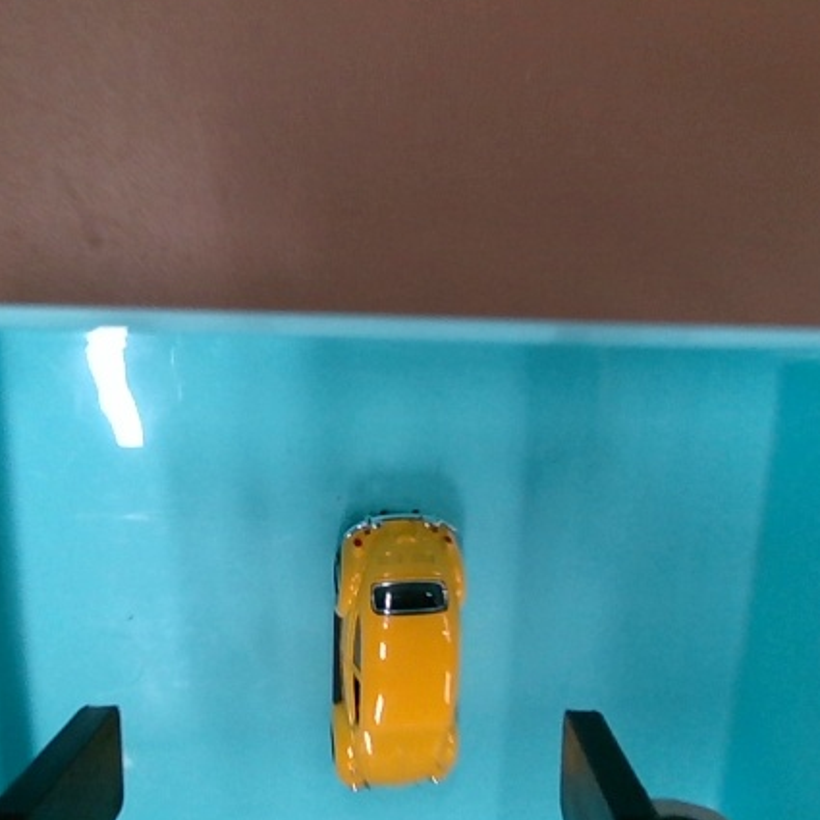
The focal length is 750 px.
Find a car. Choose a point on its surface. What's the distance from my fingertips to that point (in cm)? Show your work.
Where the fingertips would meet: pixel (344, 725), depth ~ 16.4 cm
Car: pixel (396, 653), depth ~ 24.6 cm
Ahead = object depth - fingertip depth = 24.6 - 16.4 = 8.2 cm
Right of the fingertips ~ 1.2 cm
Down from the fingertips ~ 0.7 cm
Total distance = sqrt(ahead**2 + right**2 + down**2) = sqrt(8.2**2 + 1.2**2 + 0.7**2) = 8.3 cm
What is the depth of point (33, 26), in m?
0.227
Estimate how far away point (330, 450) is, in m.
0.269
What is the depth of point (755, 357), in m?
0.294
